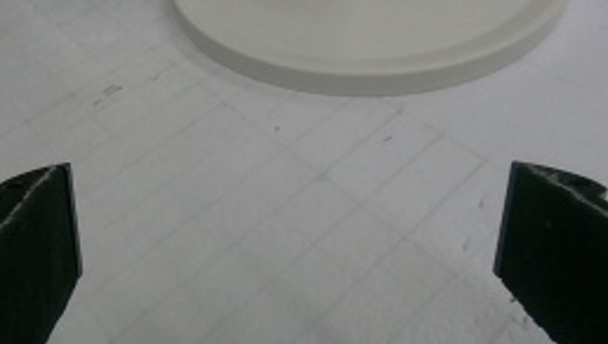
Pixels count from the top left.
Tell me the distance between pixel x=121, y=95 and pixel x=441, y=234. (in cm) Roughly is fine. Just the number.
15

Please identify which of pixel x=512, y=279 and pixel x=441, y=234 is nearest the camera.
pixel x=512, y=279

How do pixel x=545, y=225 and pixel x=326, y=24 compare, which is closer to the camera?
pixel x=545, y=225

